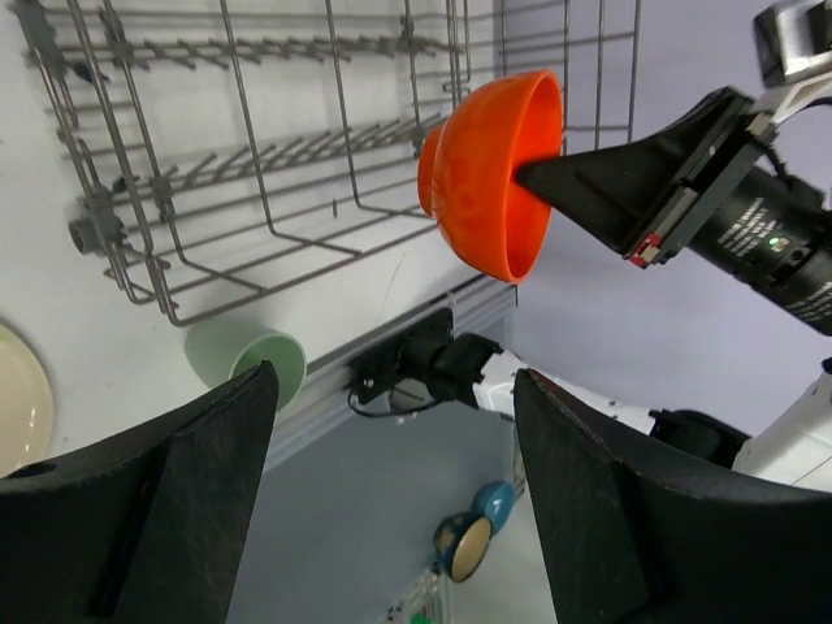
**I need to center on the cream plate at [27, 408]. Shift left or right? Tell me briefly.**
From what I can see, left.

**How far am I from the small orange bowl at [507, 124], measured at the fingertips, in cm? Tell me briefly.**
Something like 13.7 cm.

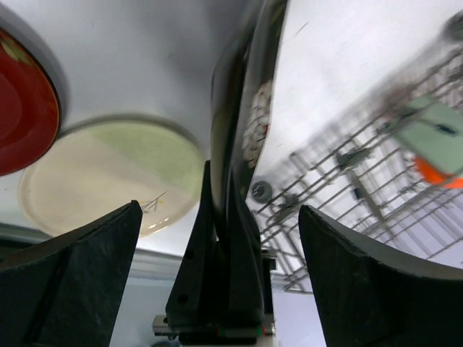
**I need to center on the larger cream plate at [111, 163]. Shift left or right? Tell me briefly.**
From what I can see, left.

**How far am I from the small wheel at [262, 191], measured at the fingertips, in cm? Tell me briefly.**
Something like 27.3 cm.

